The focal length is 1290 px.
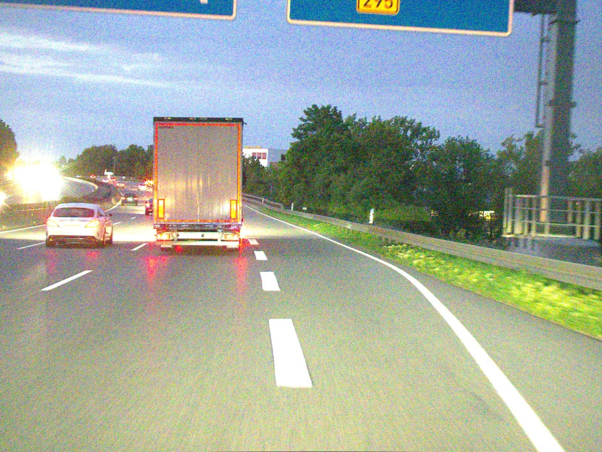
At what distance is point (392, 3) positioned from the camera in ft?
104

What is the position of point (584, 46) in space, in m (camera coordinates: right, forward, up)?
(7.09, 32.14, 4.46)

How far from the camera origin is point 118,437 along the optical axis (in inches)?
327

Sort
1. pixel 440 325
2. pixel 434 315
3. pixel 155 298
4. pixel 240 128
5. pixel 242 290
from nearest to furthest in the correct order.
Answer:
pixel 440 325 → pixel 434 315 → pixel 155 298 → pixel 242 290 → pixel 240 128

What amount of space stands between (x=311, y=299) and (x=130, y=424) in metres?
11.5

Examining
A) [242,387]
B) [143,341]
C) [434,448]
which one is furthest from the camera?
[143,341]

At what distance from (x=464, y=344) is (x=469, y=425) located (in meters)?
5.18

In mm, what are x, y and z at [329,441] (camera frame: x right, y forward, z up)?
(184, 8337, -1380)

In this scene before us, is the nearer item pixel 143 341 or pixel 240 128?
pixel 143 341

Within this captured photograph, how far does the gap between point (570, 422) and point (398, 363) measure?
3.23 m

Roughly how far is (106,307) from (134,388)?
776 centimetres

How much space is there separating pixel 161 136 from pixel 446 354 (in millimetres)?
22777

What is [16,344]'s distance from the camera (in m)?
13.7

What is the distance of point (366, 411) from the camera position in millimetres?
9603

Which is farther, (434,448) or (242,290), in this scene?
(242,290)

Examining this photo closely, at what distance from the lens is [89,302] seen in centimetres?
1894

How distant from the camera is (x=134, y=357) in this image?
12.6m

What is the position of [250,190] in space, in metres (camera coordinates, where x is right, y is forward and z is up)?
(-1.39, 35.67, 0.97)

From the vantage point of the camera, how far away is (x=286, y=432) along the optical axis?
8539mm

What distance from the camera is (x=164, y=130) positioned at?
35.2 metres

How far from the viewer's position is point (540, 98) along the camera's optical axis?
1252 inches

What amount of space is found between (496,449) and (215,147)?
91.4 feet

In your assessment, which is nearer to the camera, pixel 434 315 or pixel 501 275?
pixel 434 315
